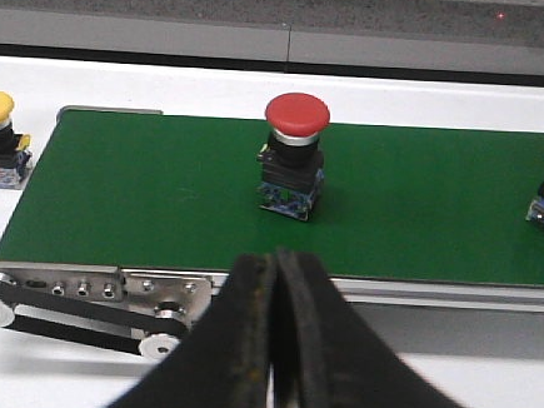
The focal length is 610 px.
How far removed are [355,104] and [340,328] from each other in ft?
1.763

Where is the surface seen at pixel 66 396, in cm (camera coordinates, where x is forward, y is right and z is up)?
(37.8, -12.2, -11.3)

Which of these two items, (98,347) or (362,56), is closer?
(98,347)

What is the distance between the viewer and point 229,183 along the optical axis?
417mm

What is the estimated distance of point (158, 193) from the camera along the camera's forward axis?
40.7 centimetres

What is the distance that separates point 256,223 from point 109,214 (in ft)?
0.307

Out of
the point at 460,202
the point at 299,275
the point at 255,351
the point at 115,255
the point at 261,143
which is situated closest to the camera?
the point at 255,351

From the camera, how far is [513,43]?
0.607 meters

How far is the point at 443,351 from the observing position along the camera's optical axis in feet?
1.358

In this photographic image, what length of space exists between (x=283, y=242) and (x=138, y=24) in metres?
0.347

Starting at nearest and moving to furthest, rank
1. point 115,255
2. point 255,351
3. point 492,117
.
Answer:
1. point 255,351
2. point 115,255
3. point 492,117

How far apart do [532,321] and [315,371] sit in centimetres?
40.0

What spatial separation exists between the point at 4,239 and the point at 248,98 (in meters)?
0.304

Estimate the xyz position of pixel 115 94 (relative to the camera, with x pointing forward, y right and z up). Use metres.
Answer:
(0.604, -0.155, 0.109)

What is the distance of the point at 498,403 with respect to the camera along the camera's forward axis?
390 mm

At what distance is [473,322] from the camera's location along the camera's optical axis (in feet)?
1.419

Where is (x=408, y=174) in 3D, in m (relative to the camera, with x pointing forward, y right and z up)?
(0.431, 0.096, 0.021)

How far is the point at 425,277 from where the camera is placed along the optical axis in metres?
0.366

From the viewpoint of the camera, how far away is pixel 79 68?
63.5 centimetres

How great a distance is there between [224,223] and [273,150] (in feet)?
0.189

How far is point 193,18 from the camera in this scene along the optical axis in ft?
1.997

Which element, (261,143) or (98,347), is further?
(261,143)
